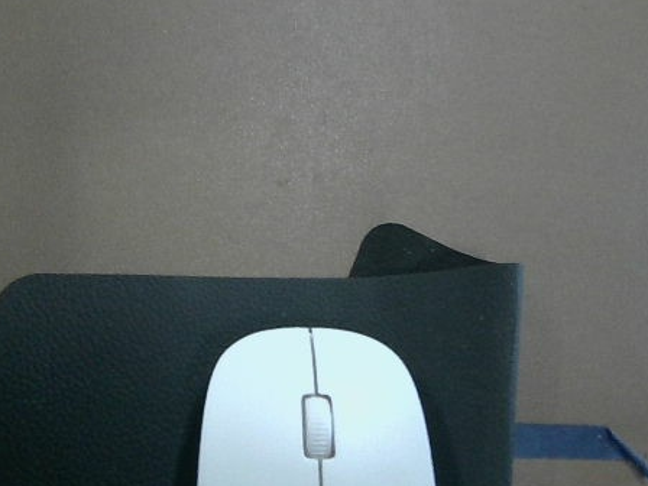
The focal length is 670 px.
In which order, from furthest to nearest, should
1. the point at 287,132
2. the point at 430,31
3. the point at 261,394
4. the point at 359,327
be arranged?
the point at 430,31
the point at 287,132
the point at 359,327
the point at 261,394

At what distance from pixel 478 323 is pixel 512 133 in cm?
7.7

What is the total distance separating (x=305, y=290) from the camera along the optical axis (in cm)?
19.8

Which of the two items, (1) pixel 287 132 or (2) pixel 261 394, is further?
(1) pixel 287 132

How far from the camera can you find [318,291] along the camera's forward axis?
0.650ft

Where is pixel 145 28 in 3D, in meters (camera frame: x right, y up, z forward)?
(-0.059, 0.070, 0.216)

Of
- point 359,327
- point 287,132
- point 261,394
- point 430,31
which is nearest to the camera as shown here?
point 261,394

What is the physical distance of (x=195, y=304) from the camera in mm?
189

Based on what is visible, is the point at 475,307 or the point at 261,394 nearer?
the point at 261,394

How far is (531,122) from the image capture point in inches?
9.56

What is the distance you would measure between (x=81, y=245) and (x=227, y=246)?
0.04m

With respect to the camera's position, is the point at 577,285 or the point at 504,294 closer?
the point at 504,294

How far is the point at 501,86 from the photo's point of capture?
24.5 centimetres

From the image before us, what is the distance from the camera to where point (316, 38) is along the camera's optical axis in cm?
23.1

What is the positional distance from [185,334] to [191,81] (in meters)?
0.08

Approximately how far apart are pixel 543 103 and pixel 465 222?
60 mm

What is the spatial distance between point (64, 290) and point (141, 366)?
0.03 meters

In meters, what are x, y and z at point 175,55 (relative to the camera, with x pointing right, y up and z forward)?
(-0.048, 0.061, 0.215)

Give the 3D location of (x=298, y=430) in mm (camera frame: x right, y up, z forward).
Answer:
(-6, -45, 164)

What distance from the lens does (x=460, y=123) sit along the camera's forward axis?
23.5cm

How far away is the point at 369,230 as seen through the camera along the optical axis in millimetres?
213

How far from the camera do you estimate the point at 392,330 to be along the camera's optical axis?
19.5cm

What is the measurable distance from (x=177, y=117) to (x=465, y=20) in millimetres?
115
